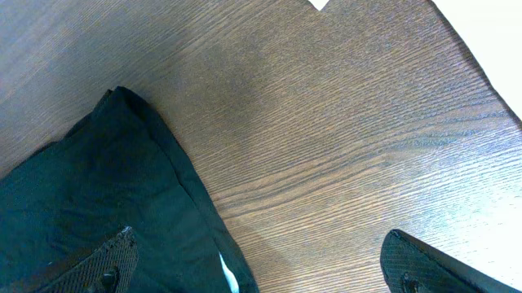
Moving straight along its axis, the tool tip reaches the level of the black fabric located at (111, 179) after one hundred ninety-four millimetres.
The left-right offset of the black fabric located at (111, 179) with respect to the end effector is one hundred seventy-six millimetres left.
